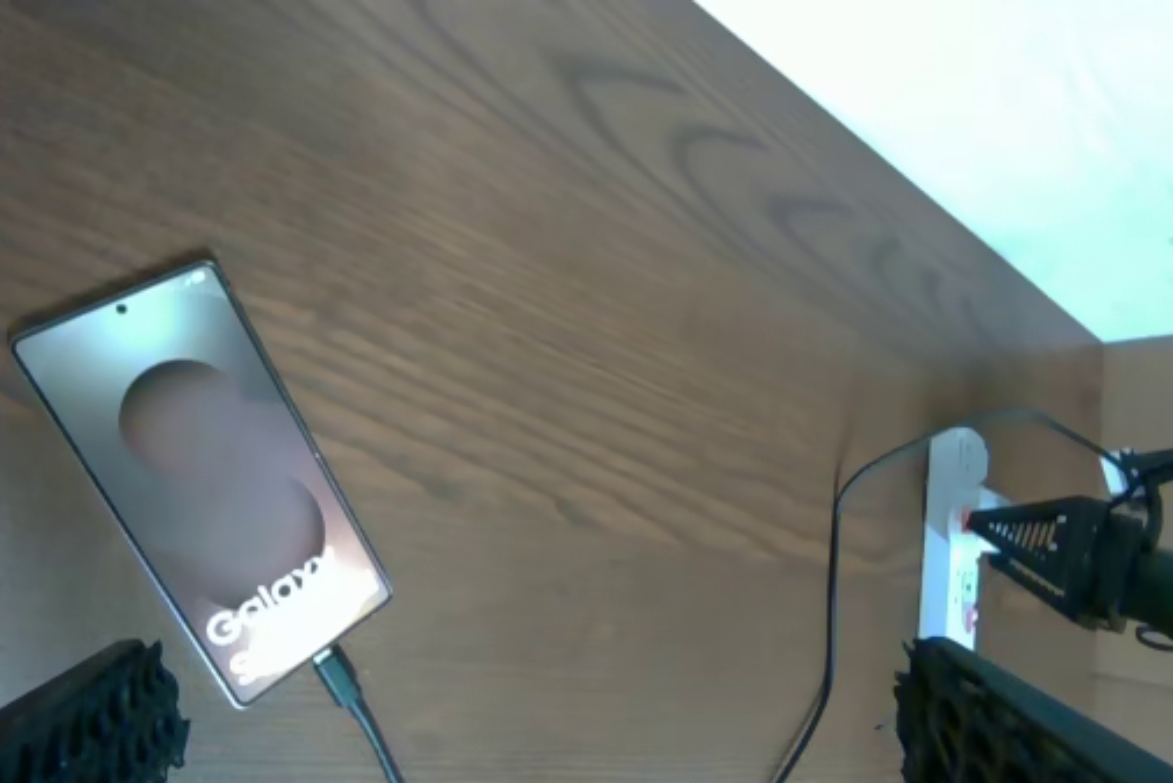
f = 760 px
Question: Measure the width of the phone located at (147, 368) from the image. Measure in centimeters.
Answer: 7.7 centimeters

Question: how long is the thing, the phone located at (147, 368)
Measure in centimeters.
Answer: 16.1 centimeters

